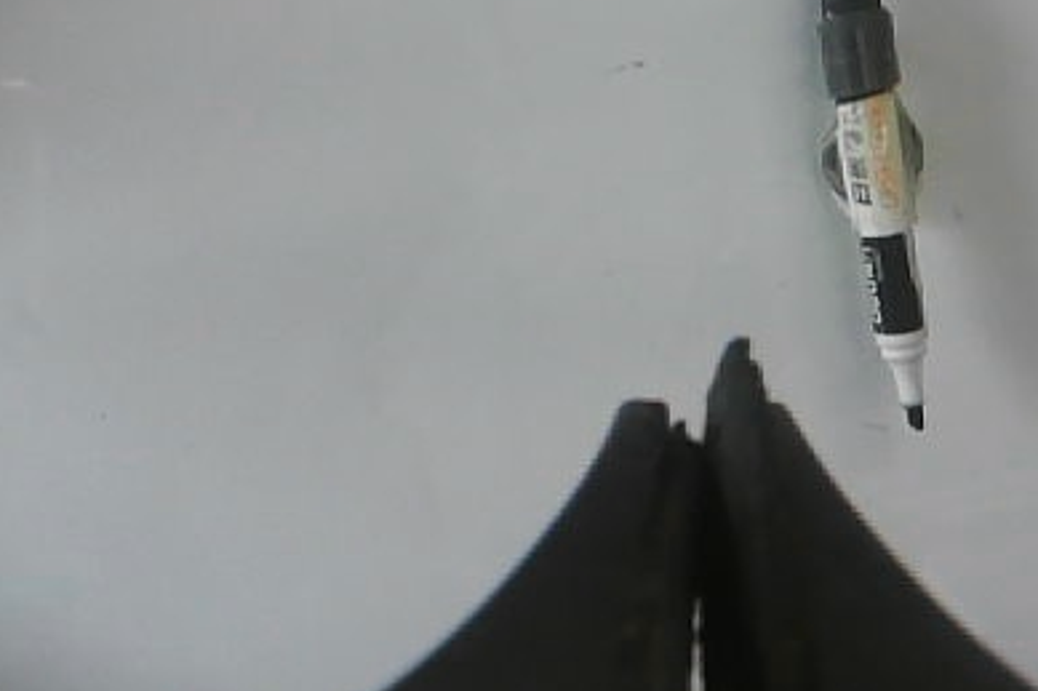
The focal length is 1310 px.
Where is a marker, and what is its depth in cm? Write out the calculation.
Pixel: (857, 44)
Endpoints: (844, 192), (913, 182)
Span in pixels = sqrt((913 - 844)^2 + (192 - 182)^2) = 70 px
True span ≈ 1.9 cm
Distance from the camera = focal length * true span / span in pixels = 1310 * 1.9 / 70 = 35.6 cm
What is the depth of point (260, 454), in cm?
40.1
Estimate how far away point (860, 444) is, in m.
0.40
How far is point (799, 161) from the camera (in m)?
0.38
